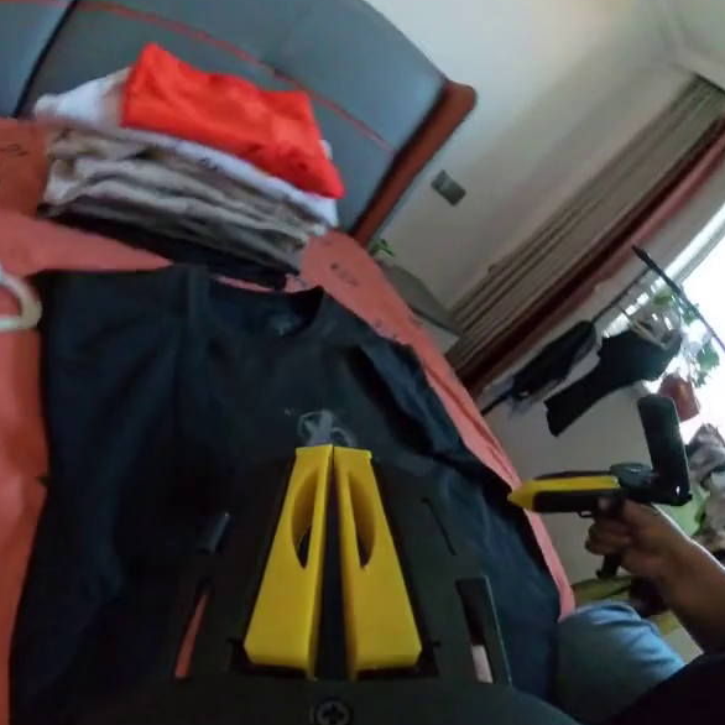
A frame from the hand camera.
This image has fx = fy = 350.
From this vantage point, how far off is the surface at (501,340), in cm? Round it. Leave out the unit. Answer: 245
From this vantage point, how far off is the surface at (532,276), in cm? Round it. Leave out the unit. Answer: 241
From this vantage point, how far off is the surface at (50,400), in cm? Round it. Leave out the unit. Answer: 25
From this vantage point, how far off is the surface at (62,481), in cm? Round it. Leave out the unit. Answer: 20
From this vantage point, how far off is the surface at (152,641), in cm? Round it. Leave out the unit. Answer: 16
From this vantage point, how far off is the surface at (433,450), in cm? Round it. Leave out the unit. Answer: 65
